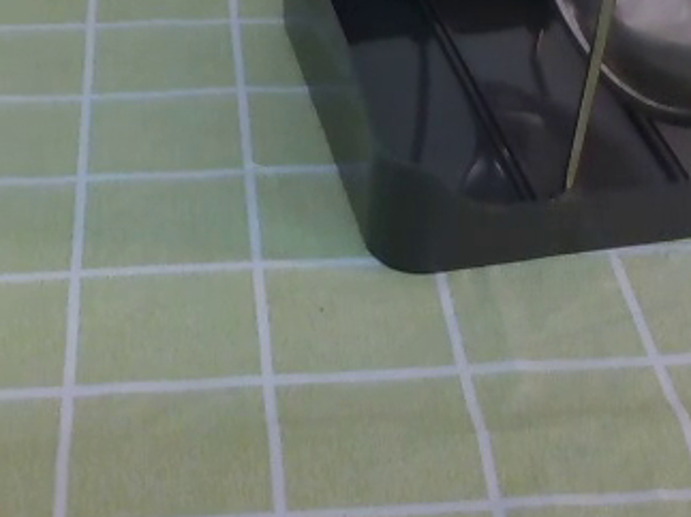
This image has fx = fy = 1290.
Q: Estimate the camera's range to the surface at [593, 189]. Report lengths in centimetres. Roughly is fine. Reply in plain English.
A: The depth is 35 centimetres.
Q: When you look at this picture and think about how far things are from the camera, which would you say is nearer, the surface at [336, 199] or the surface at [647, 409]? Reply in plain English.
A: Going with the surface at [647, 409].
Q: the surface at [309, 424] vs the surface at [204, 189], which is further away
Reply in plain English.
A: Farther: the surface at [204, 189]
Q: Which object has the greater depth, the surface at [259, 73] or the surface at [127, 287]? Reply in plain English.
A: The surface at [259, 73] lies farther out.
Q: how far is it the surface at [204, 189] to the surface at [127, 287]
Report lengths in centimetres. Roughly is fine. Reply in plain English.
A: Close to 5 centimetres.
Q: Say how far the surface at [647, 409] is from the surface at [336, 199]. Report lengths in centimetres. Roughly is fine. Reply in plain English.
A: The distance is about 11 centimetres.
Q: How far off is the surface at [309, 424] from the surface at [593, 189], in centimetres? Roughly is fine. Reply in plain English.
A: I get 10 centimetres.
